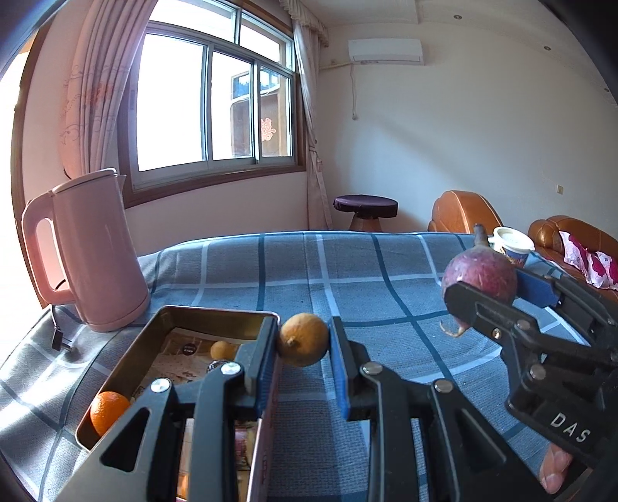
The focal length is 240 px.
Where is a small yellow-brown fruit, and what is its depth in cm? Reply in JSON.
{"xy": [304, 340], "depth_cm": 10.1}
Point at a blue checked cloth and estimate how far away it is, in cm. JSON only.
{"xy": [348, 278], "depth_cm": 38.3}
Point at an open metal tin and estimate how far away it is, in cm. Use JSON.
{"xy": [216, 315], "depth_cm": 24.8}
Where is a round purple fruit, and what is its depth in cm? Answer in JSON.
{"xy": [479, 278], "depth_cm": 9.4}
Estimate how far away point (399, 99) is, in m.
1.830
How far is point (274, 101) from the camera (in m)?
1.786
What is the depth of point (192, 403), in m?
0.063
